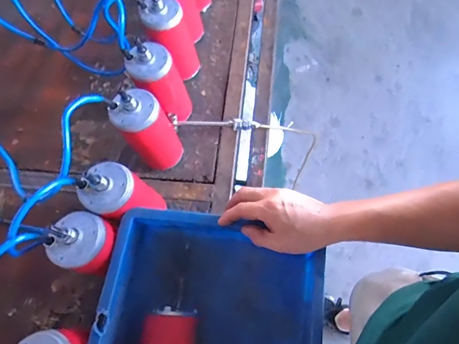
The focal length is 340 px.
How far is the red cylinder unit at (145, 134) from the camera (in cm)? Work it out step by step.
Endpoints: (119, 91), (177, 164)
Real size: about 16.2 cm
Apparent size = sqrt((177 - 119)^2 + (164 - 91)^2) = 93 px
Distance = focal length * real size / apparent size = 340 * 16.2 / 93 = 59.2 cm
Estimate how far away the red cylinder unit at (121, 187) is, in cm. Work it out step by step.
Endpoints: (77, 197), (163, 197)
Real size: about 13.8 cm
Apparent size = 163 - 77 = 86 px
Distance = focal length * real size / apparent size = 340 * 13.8 / 86 = 54.6 cm
